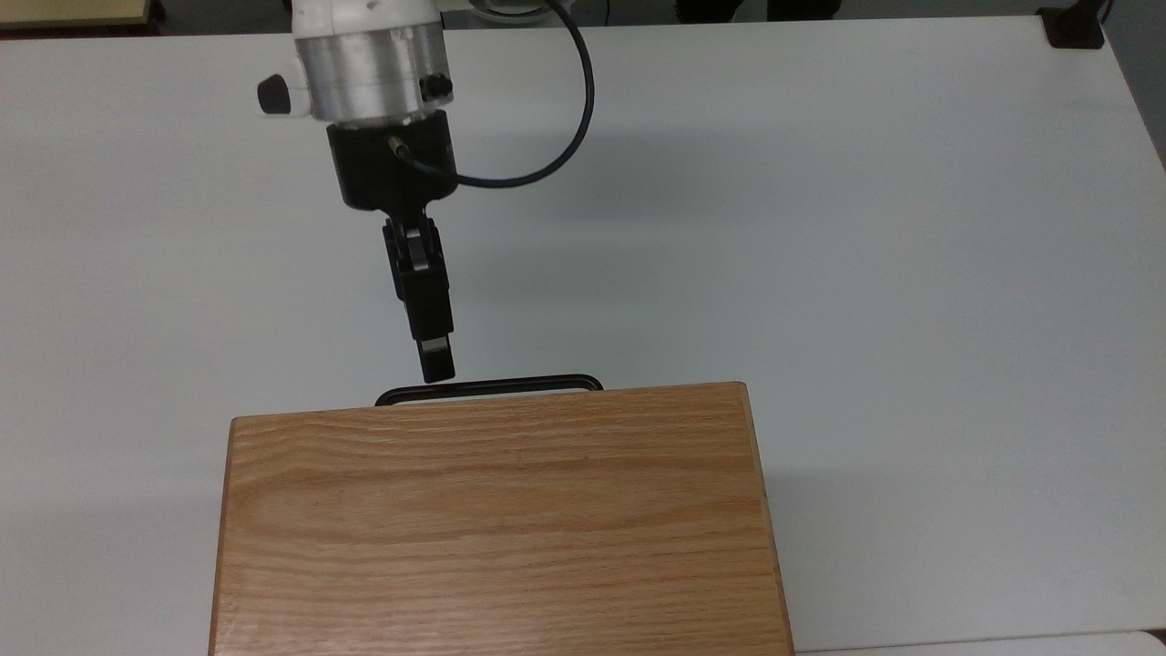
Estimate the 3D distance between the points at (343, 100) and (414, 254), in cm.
9.8
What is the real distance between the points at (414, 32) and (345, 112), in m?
0.061
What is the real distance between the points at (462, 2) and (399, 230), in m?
0.165
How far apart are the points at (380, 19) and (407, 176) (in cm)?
9.0
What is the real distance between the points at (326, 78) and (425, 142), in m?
0.066
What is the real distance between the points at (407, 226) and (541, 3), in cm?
17.7
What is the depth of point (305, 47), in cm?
47.0
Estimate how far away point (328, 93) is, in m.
0.474
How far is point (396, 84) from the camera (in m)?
0.470
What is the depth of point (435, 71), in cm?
48.7
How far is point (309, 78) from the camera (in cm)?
48.2
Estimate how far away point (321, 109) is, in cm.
48.5
